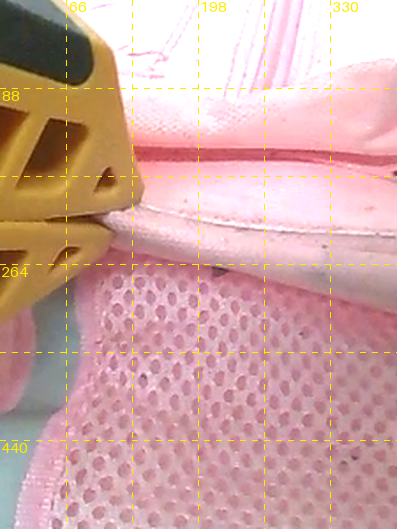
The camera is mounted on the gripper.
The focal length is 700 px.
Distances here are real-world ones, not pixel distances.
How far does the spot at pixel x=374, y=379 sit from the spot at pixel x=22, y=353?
0.06 metres

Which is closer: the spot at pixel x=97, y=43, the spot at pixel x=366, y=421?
the spot at pixel x=97, y=43

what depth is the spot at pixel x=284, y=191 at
0.12 metres

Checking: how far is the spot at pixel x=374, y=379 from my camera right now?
0.11 metres

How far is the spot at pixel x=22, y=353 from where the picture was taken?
0.12 metres

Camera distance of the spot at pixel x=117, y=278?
0.12 metres

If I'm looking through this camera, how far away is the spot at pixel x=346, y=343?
0.11 metres

